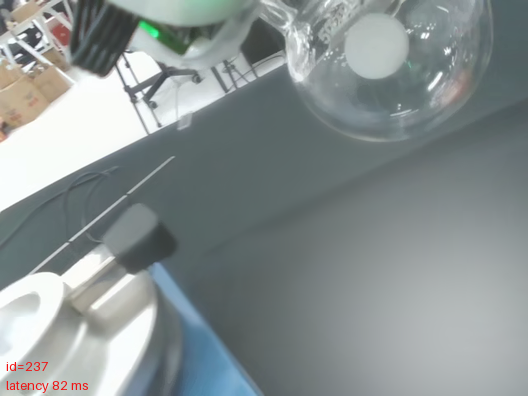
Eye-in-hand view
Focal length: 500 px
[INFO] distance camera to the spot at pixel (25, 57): 4.711 m
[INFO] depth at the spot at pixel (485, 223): 0.316 m
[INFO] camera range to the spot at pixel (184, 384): 0.247 m
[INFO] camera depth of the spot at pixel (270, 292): 0.359 m
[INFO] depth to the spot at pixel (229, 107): 0.674 m
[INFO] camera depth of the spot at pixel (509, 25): 0.490 m
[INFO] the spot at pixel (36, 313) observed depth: 0.261 m
